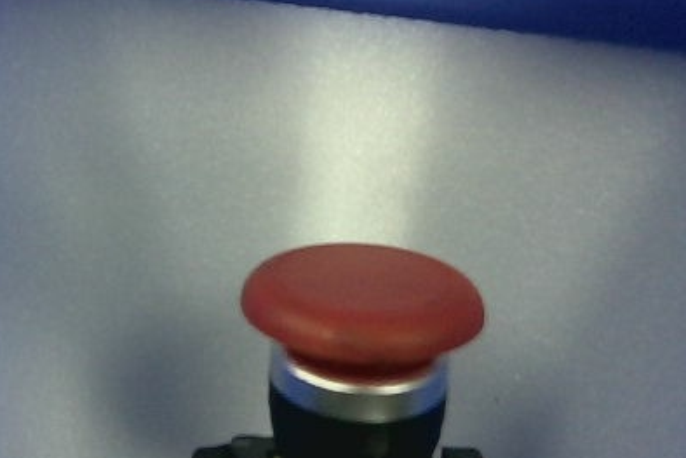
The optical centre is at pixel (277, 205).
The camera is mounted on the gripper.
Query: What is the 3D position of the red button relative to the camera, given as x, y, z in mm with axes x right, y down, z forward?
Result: (13, 17, 129)
